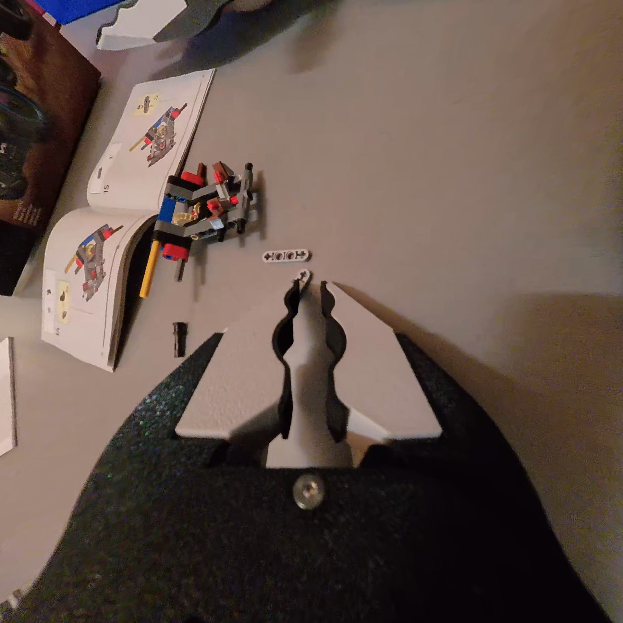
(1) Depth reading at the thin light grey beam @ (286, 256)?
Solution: 0.164 meters
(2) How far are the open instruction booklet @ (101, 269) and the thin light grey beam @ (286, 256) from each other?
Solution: 0.144 meters
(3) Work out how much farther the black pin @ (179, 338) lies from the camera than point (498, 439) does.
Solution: 0.114 meters
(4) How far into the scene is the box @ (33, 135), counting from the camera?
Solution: 0.246 meters
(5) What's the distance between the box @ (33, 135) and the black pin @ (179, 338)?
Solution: 0.262 meters
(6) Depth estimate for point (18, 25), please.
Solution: 0.226 meters
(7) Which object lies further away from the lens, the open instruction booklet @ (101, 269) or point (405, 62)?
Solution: the open instruction booklet @ (101, 269)
